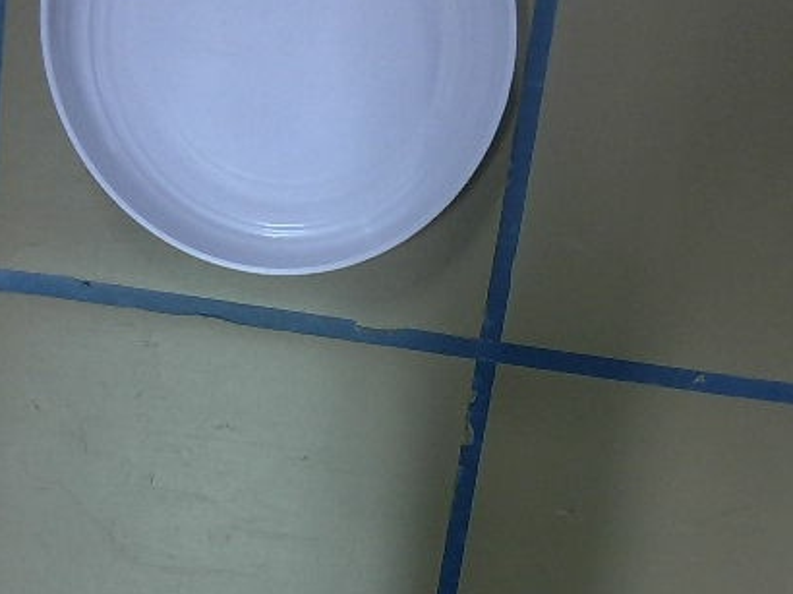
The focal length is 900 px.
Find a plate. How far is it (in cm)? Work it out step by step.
Position in the image: (283, 117)
Edge pixels: (62, 118), (499, 118)
Apparent size = 499 - 62 = 437 px
Physical size ≈ 18.8 cm
Depth = focal length * physical size / apparent size = 900 * 18.8 / 437 = 38.7 cm
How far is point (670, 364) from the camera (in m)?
0.430
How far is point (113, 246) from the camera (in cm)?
41.8
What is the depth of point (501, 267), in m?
0.421
